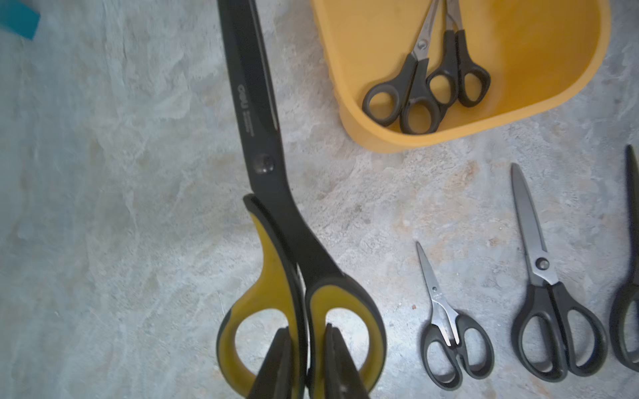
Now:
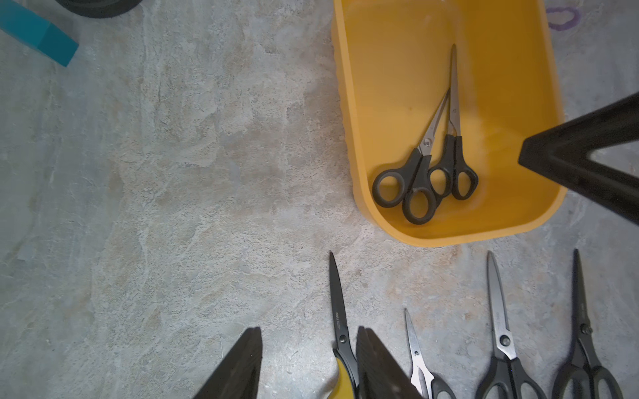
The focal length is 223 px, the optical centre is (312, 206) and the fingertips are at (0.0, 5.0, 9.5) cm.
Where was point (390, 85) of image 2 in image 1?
out of view
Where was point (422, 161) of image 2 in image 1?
[417, 67]
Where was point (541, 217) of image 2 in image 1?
[575, 84]
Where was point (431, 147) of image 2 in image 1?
[428, 49]
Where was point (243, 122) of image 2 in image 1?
[212, 64]
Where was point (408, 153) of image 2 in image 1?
[400, 63]
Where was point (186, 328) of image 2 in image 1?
[183, 287]
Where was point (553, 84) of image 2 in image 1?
out of view
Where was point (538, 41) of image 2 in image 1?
out of view
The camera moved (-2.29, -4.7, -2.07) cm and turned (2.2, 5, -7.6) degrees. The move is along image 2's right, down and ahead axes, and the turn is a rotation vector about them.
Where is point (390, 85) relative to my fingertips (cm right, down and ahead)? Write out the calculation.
In image 1: out of view, so can't triangulate
Depth by eye ≈ 22.4 cm
Right of the camera ≈ 7.9 cm
Down from the camera ≈ -11.4 cm
From the fingertips = (right, down, depth) - fingertips = (7.9, -11.4, 22.4) - (0.0, 5.0, 9.5) = (7.9, -16.4, 12.9) cm
Between the fingers? no
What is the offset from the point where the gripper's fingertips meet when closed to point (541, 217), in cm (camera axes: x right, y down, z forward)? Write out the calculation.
In image 1: (575, 84)
Lens distortion: small, but non-square pixels can throw off triangulation
Depth by eye ≈ 16.2 cm
Right of the camera = (x - centre x) · depth / focal length = (541 - 312) · 16.2 / 223 = 16.6 cm
Down from the camera = (y - centre y) · depth / focal length = (217 - 206) · 16.2 / 223 = 0.8 cm
From the fingertips = (right, down, depth) - fingertips = (16.6, 0.8, 16.2) - (0.0, 5.0, 9.5) = (16.6, -4.2, 6.7) cm
Between the fingers? no
